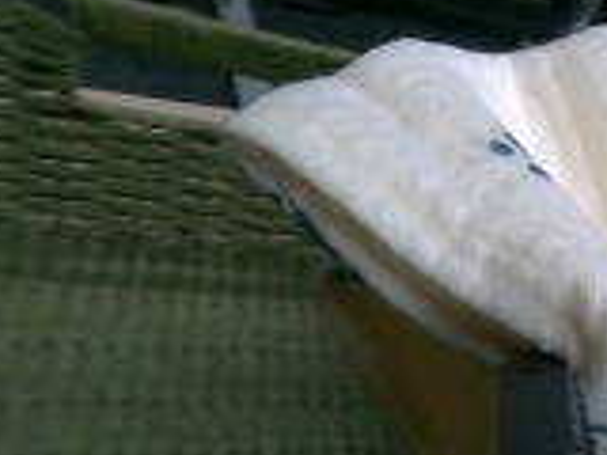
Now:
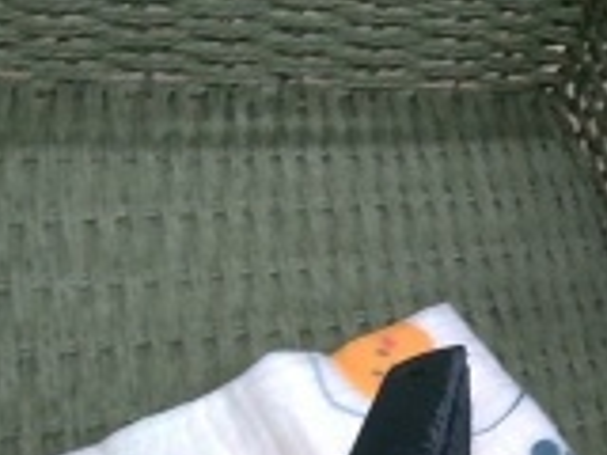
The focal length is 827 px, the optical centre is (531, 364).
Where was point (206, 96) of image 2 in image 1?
[111, 241]
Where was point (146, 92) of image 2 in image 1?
[55, 232]
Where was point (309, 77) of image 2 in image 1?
[206, 234]
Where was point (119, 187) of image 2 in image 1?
[17, 313]
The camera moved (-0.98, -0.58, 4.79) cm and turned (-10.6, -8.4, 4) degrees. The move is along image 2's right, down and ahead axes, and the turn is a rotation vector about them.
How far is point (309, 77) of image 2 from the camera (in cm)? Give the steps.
Same point in image 1: (206, 234)
Lens distortion: small
Without the rotation = (206, 234) rotated by (10.6, 8.4, -4) degrees = (315, 100)
Disparity in y = 100 - 77 = 23 px
Pixels from centre = 100 - 364 = -264 px
Depth = (focal length * move down - pixels from centre * move ahead) / disparity = (827 * (-0.58) - (-264) * 4.79) / 23 = (-479.66 - (-1264.56)) / 23 = 784.9 / 23 = 34.1 cm
